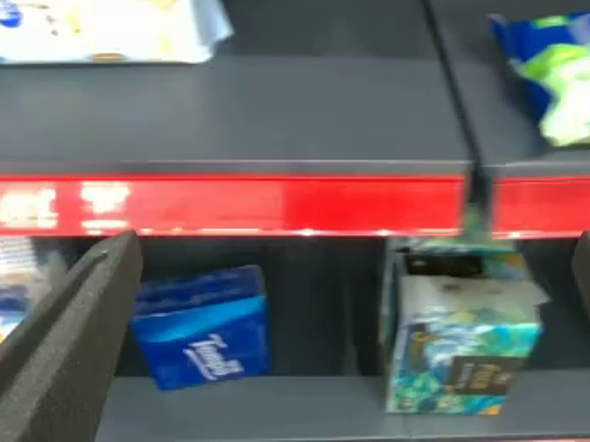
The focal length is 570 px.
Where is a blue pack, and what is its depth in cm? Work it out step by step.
Location: (200, 332)
Edge pixels: (135, 339), (267, 317)
Size in pixels = sqrt((267 - 135)^2 + (339 - 317)^2) = 134 px
Real size: about 15.0 cm
Distance = focal length * real size / size in pixels = 570 * 15.0 / 134 = 63.8 cm
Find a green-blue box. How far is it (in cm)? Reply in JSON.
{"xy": [461, 332], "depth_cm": 56.0}
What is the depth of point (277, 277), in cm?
83.6
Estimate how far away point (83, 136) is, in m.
0.384
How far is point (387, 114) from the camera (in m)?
0.402
